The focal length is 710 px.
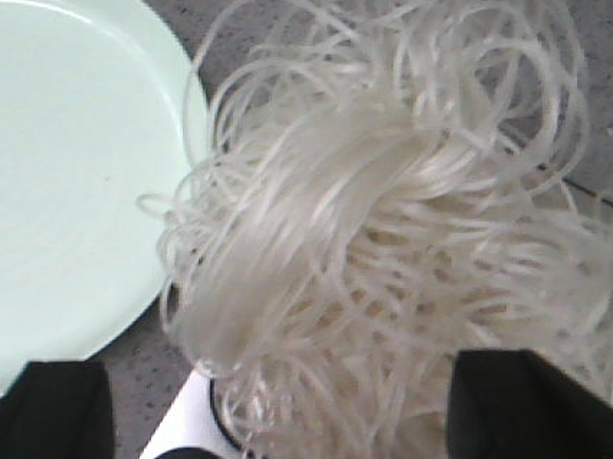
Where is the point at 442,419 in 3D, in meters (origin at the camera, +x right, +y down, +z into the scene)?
(0.038, 0.054, 0.206)

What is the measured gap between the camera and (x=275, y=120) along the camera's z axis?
21.0 centimetres

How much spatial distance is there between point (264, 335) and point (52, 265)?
0.112 meters

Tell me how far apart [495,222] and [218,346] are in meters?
0.083

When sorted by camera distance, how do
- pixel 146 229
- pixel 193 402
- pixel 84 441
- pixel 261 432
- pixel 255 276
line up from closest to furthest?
1. pixel 84 441
2. pixel 255 276
3. pixel 261 432
4. pixel 193 402
5. pixel 146 229

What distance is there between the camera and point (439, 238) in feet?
0.616

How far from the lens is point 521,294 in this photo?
197mm

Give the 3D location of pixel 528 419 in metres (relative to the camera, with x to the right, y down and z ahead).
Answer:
(0.028, 0.024, 0.094)

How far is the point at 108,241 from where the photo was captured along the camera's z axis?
0.883 feet

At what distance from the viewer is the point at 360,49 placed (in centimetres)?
21.0

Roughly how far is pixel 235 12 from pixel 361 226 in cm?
17.6

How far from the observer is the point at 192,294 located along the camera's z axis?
19.9cm

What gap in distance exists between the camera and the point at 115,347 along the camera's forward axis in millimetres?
262

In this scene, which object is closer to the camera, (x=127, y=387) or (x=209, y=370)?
(x=209, y=370)

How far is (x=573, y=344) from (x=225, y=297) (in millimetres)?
100

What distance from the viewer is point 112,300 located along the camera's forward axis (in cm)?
25.4

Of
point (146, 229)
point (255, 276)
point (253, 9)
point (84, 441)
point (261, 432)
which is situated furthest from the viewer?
point (253, 9)

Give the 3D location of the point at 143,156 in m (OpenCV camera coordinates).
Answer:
(-0.066, -0.030, 0.282)

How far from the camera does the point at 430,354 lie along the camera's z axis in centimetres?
19.4

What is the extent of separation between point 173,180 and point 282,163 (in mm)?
95

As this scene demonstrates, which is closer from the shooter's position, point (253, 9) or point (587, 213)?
point (587, 213)

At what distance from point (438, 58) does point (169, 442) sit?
148 mm

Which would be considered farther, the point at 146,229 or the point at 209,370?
the point at 146,229
